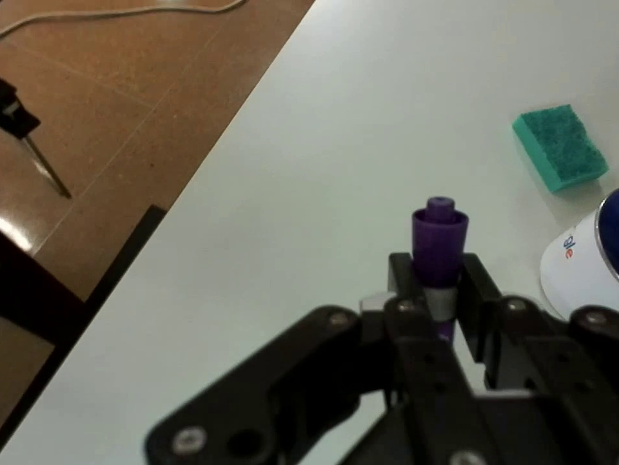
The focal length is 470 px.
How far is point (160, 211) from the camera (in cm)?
121.6
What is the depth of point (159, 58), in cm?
142.2
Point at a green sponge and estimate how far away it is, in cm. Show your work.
Position in the image: (560, 148)
Edges: (537, 110), (582, 184)
Size in the image = √((582 - 537)² + (184 - 110)²) = 87 px
Real size ≈ 8.8 cm
Distance = focal length × real size / size in the image = 470 × 8.8 / 87 = 47.5 cm
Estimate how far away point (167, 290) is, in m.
0.354
